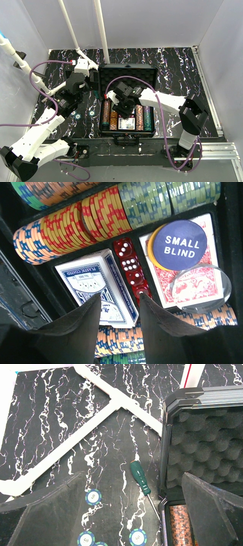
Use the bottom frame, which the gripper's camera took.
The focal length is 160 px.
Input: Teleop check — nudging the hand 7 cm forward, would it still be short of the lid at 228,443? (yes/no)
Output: Yes
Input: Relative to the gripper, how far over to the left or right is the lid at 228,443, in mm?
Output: My estimate is 148 mm to the right.
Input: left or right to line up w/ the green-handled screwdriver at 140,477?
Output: Right, judging by the image.
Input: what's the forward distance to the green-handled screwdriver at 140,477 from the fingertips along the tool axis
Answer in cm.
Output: Roughly 13.1 cm ahead of the tips.
